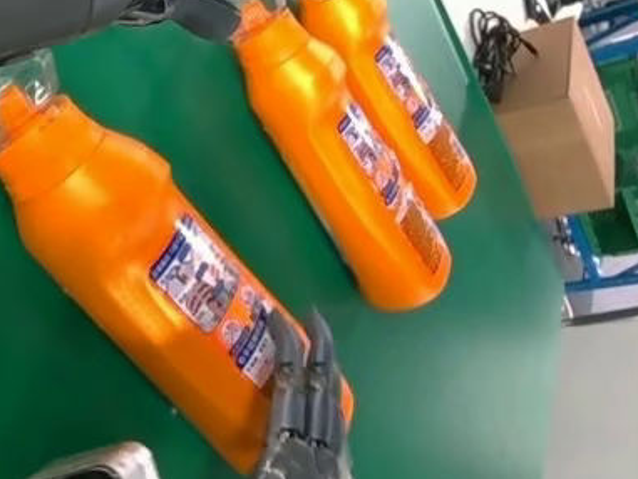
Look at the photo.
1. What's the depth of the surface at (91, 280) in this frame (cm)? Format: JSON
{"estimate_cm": 36.0}
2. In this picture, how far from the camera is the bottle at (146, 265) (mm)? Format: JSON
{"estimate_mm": 364}
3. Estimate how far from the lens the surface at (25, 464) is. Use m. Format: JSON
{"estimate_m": 0.360}
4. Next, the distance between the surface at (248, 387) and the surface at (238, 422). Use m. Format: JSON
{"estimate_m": 0.020}
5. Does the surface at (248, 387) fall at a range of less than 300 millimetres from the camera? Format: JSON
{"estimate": false}
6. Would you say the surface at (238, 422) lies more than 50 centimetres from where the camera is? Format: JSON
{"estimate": false}
